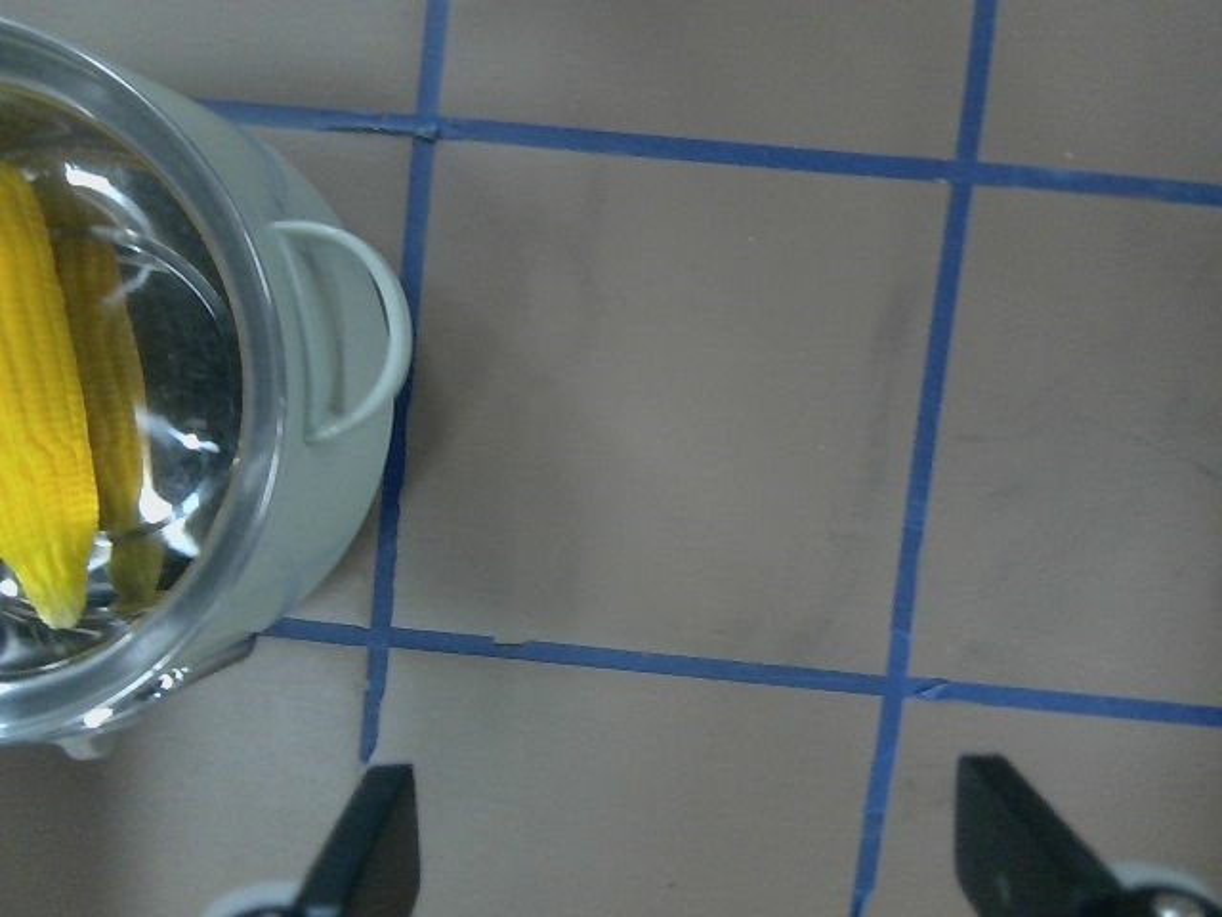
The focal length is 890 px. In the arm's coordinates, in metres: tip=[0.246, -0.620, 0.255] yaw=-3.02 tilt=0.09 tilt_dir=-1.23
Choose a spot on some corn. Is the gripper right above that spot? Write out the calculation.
Corn: at (48, 488)
Spot straight below the gripper: (656, 573)
Offset right in the picture ≈ -0.230 m
Offset up in the picture ≈ 0.050 m
Picture right, in the arm's axes = (cos(yaw), sin(yaw)) = (cos(-3.02), sin(-3.02)) = (-0.993, -0.121)
Picture up, in the arm's axes = (-sin(yaw), cos(yaw)) = (0.121, -0.993)
Move = offset right × picture right + offset up × picture up = -0.230 × (-0.993, -0.121) + 0.050 × (0.121, -0.993) = (0.234, -0.022) m
Target = tip + move = (0.246, -0.620) + (0.234, -0.022) = (0.480, -0.642) m
Length of the move = √(0.234² + (-0.022)²) = 0.235 m
Lined up (within 0.02 m)? 0.235 ≥ 0.02, so no
